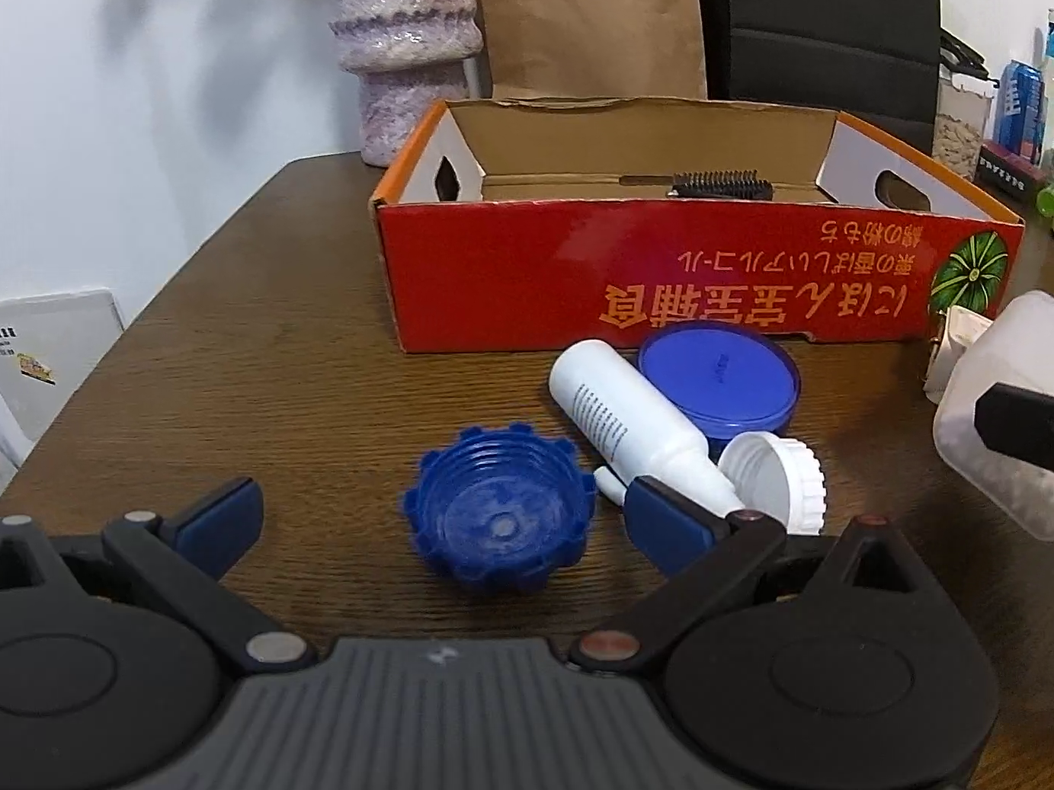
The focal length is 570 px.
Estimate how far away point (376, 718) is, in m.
0.05
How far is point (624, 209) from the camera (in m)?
0.20
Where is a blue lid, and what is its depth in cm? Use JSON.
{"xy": [501, 505], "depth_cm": 15.8}
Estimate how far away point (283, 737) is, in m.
0.04
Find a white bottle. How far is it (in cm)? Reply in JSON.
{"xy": [640, 433], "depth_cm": 16.3}
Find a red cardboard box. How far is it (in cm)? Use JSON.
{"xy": [526, 223], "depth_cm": 20.7}
